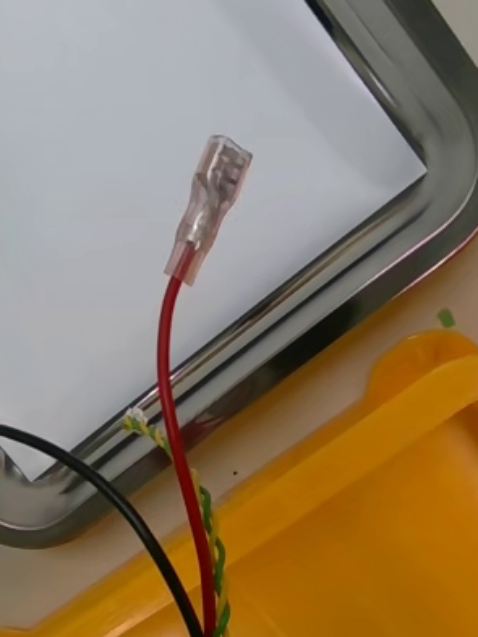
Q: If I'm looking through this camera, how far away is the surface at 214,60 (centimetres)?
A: approximately 24.4 cm
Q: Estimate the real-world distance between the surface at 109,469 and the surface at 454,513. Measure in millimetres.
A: approximately 151 mm
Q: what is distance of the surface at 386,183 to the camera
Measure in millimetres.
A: approximately 249 mm
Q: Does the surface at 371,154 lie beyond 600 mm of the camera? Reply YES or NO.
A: NO
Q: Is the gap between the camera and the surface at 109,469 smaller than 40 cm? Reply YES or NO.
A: YES
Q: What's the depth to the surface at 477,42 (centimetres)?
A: approximately 24.3 cm
